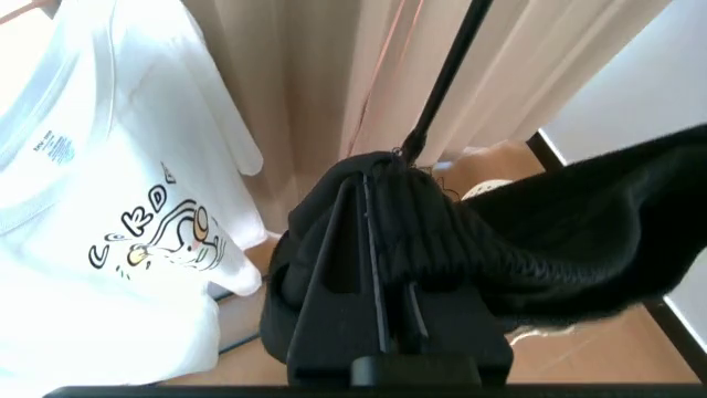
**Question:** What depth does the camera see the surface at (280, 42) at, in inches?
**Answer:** ~25.1 inches

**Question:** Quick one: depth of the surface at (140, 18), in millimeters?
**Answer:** ~340 millimeters

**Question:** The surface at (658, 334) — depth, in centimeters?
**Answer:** ~129.7 centimeters

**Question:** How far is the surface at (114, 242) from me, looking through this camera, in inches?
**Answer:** ~16.6 inches

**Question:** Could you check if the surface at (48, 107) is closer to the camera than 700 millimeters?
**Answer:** yes

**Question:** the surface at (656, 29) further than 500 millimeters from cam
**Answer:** yes

